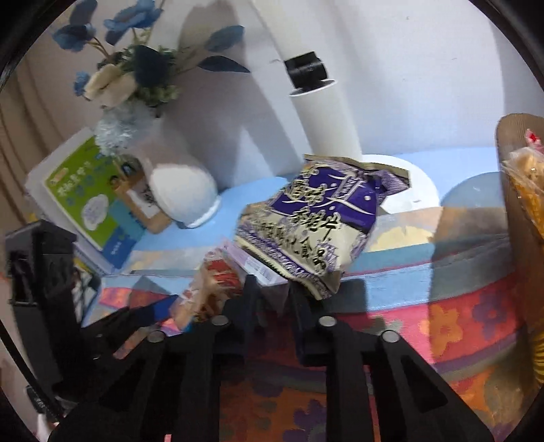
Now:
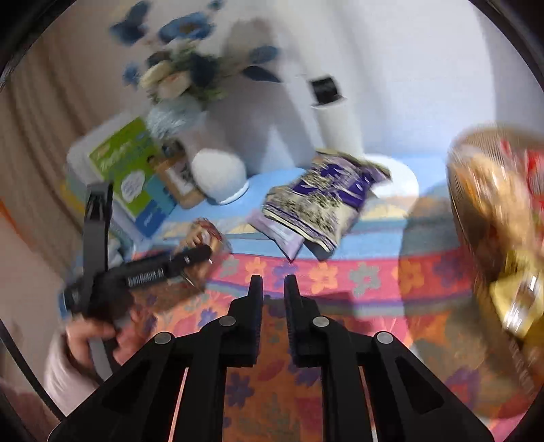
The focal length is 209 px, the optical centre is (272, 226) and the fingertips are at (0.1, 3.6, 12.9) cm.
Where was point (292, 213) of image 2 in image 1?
[270, 240]
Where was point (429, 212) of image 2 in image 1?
[457, 230]
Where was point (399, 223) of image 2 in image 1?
[423, 250]
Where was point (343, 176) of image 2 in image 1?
[343, 183]
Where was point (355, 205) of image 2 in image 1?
[362, 225]
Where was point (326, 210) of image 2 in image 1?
[318, 235]
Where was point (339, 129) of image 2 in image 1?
[328, 121]
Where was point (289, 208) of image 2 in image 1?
[266, 233]
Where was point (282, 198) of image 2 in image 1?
[257, 219]
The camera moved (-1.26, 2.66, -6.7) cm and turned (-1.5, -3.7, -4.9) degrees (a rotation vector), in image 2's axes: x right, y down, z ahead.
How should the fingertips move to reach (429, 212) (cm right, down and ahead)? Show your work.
Match in image 1: (457, 230)
Lens distortion: too large to triangulate
Estimated depth ≈ 16.6 cm
Right of the camera ≈ 15.9 cm
Down from the camera ≈ -1.4 cm
From the fingertips = (right, down, depth) − fingertips = (15.9, -1.4, 16.6) − (0.1, 3.6, 12.9) = (15.8, -5.0, 3.7) cm
Between the fingers? no
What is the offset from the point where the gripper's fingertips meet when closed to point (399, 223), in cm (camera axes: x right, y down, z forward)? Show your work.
Match in image 1: (423, 250)
Lens distortion: too large to triangulate
Estimated depth ≈ 17.7 cm
Right of the camera ≈ 12.4 cm
Down from the camera ≈ -0.4 cm
From the fingertips = (right, down, depth) − fingertips = (12.4, -0.4, 17.7) − (0.1, 3.6, 12.9) = (12.3, -4.0, 4.8) cm
Between the fingers? no
